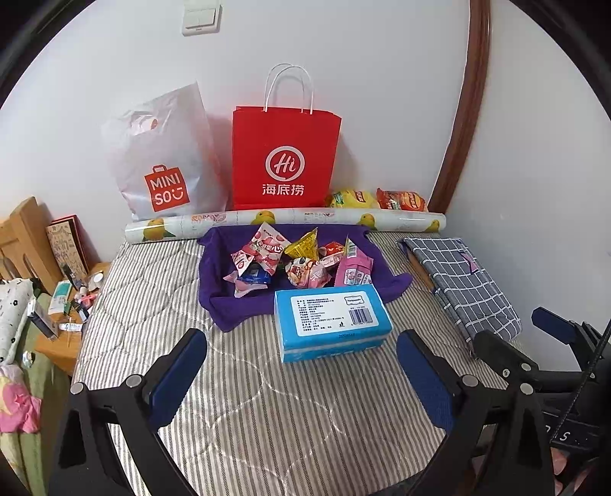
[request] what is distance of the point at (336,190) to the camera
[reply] approximately 67.1 centimeters
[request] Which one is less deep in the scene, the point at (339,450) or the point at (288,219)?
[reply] the point at (339,450)
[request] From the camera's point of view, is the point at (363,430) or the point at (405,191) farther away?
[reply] the point at (405,191)
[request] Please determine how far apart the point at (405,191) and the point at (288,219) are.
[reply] approximately 46.9 centimeters
